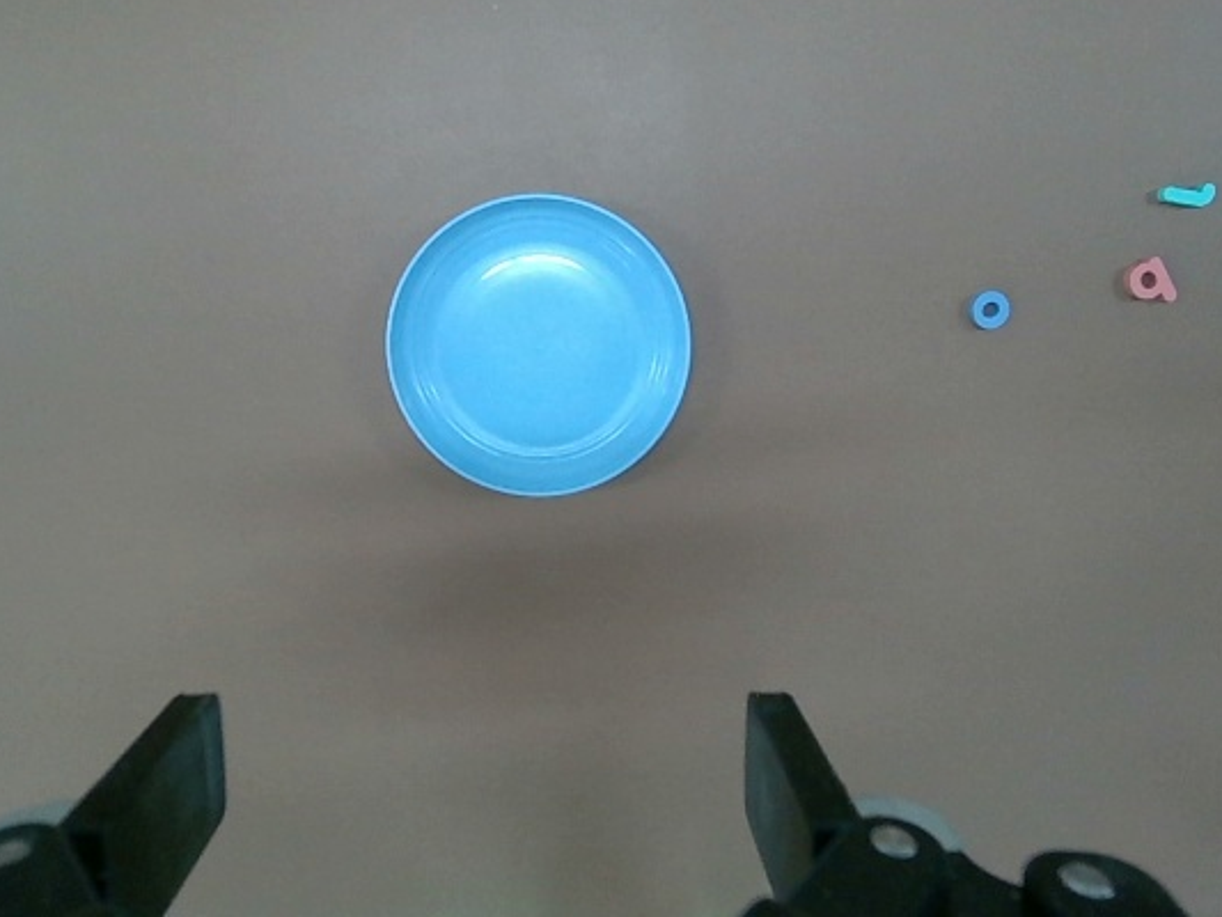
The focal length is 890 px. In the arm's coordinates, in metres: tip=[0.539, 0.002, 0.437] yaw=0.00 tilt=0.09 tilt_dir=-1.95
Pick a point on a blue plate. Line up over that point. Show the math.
Blue plate: pixel (539, 322)
Spot straight below the gripper: (550, 356)
Error right in the image ~ -0.007 m
Error up in the image ~ 0.023 m
Image right, in the arm's axes = (cos(yaw), sin(yaw)) = (cos(0.00), sin(0.00)) = (1.000, 0.000)
Image up, in the arm's axes = (-sin(yaw), cos(yaw)) = (0.000, 1.000)
Move = error right * image right + error up * image up = -0.007 * (1.000, 0.000) + 0.023 * (0.000, 1.000) = (-0.007, 0.023) m
Target = tip + move = (0.539, 0.002) + (-0.007, 0.023) = (0.532, 0.025) m
Distance to move = sqrt((-0.007)**2 + 0.023**2) = 0.024 m
Lined up to begin with (within 0.02 m)? 0.024 >= 0.02, so no
